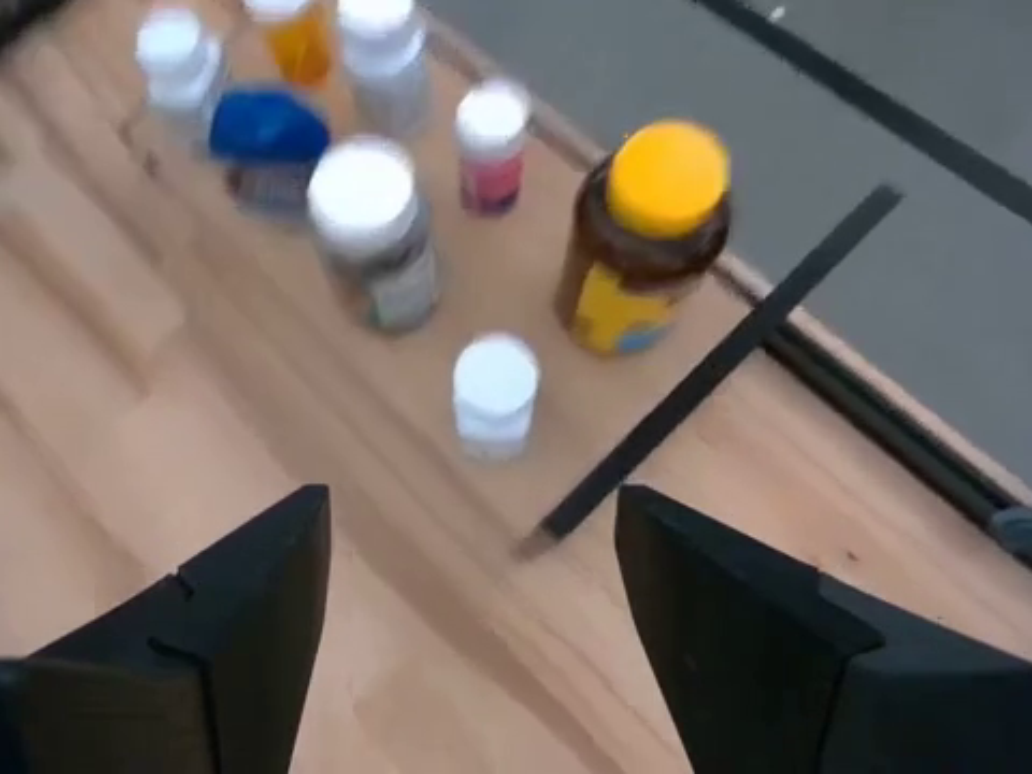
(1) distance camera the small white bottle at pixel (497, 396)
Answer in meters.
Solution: Looks like 0.325 meters.
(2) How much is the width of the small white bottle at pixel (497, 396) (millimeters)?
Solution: Around 39 millimeters across.
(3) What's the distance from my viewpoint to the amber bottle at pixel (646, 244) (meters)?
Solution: The camera is 0.310 meters from the amber bottle at pixel (646, 244).
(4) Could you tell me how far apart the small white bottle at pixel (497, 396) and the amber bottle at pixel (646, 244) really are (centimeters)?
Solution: Around 9.5 centimeters.
